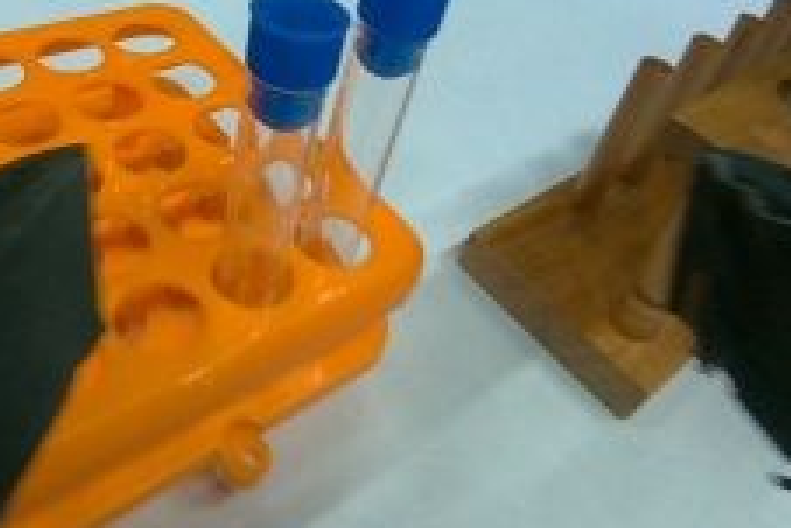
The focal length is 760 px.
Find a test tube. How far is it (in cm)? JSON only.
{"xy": [295, 33], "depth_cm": 11.7}
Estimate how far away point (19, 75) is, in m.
0.242
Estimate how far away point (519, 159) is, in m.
0.293
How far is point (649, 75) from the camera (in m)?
0.218
